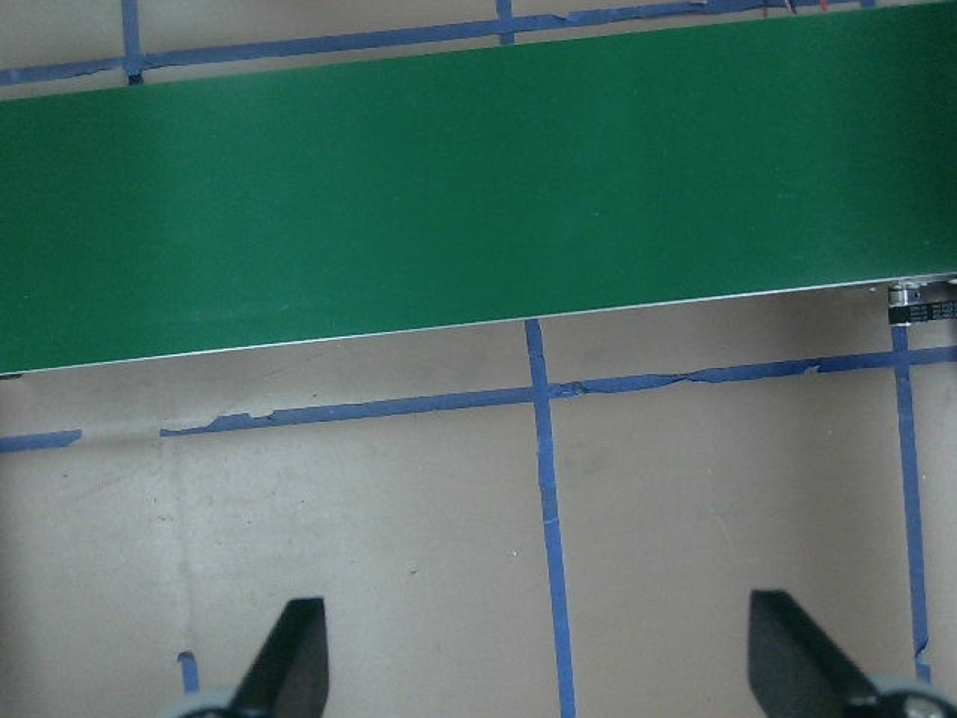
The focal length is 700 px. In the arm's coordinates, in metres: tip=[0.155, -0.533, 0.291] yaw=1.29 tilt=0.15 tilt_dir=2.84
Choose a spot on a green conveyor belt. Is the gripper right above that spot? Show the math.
Green conveyor belt: pixel (742, 157)
Going straight down, the gripper lands at: (501, 466)
Gap right in the picture ≈ 0.135 m
Gap up in the picture ≈ 0.175 m
Picture right, in the arm's axes = (cos(yaw), sin(yaw)) = (cos(1.29), sin(1.29)) = (0.277, 0.961)
Picture up, in the arm's axes = (-sin(yaw), cos(yaw)) = (-0.961, 0.277)
Move = gap right × picture right + gap up × picture up = 0.135 × (0.277, 0.961) + 0.175 × (-0.961, 0.277) = (-0.131, 0.178) m
Target = tip + move = (0.155, -0.533) + (-0.131, 0.178) = (0.024, -0.355) m
Length of the move = √((-0.131)² + 0.178²) = 0.221 m
Lined up (within 0.02 m)? 0.221 ≥ 0.02, so no
